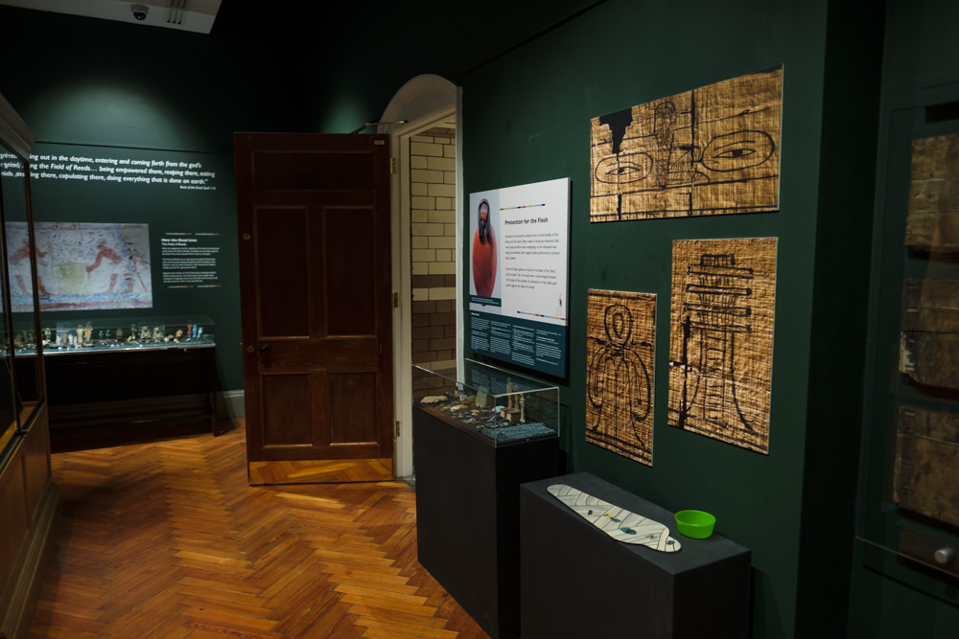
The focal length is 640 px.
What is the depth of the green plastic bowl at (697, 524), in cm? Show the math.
Endpoints: (675, 520), (716, 520)
Actual span ≈ 12.5 cm
Span in the image = 716 − 675 = 41 px
Distance from the camera = focal length × actual span ÷ span in the image = 640 × 12.5 ÷ 41 = 195.1 cm
